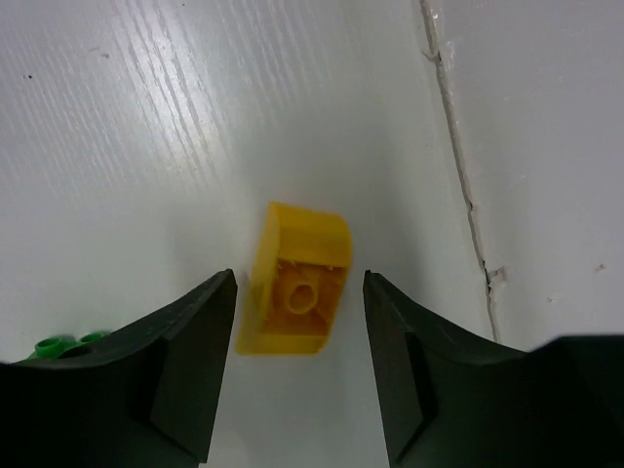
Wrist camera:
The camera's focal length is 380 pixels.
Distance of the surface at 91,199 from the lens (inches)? about 5.8 in
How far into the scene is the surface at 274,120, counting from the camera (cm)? about 15.1 cm
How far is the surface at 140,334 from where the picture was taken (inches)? about 3.4 in
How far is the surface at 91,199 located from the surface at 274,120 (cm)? about 7.8 cm
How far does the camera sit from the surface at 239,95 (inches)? about 5.8 in
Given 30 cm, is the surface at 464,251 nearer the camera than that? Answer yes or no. yes
